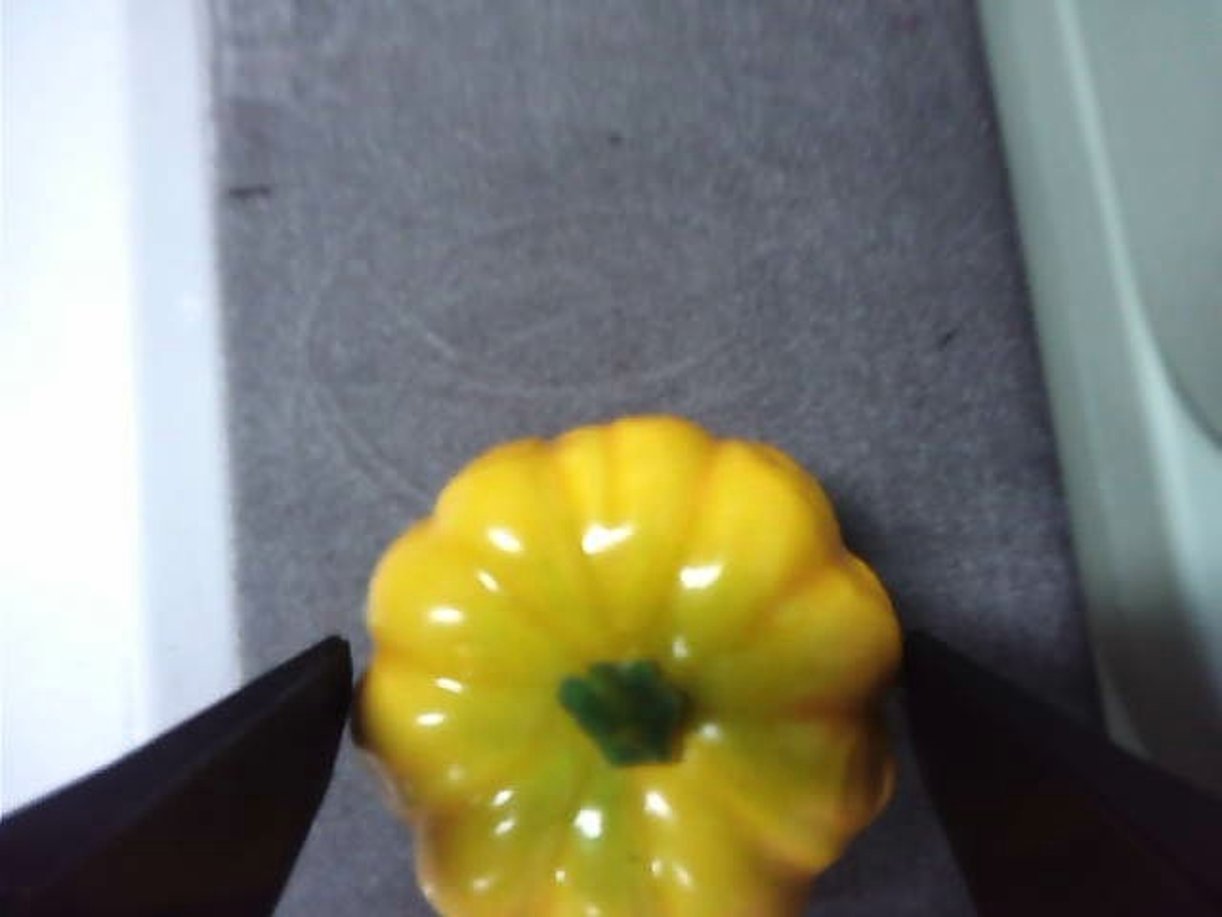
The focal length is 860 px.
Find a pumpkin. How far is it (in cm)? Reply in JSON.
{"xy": [650, 554], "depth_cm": 11.0}
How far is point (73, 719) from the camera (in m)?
0.165
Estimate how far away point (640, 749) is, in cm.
10.2
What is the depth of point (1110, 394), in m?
0.121
